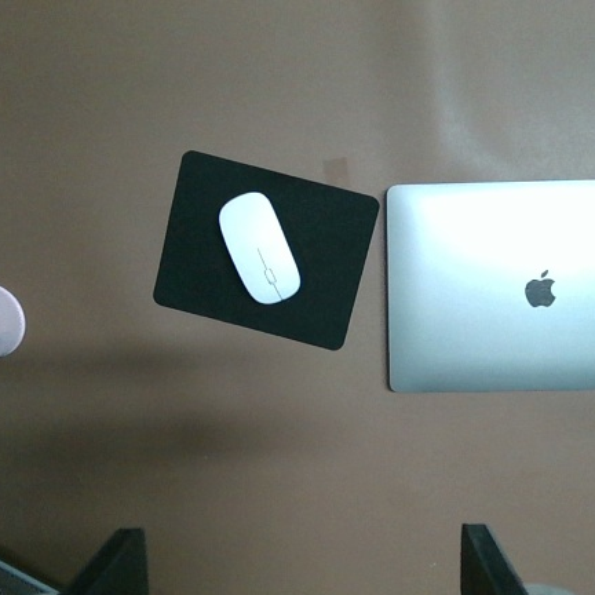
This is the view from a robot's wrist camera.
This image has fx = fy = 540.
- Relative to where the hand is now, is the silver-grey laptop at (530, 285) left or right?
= right
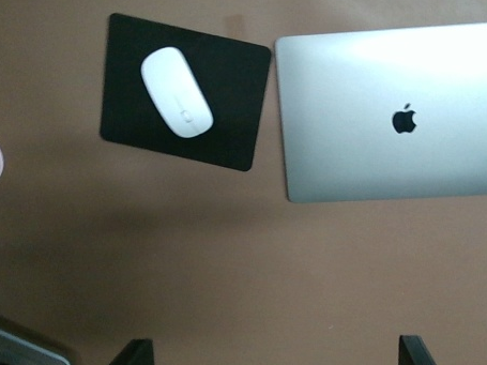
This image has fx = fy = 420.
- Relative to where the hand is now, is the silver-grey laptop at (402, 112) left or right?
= right
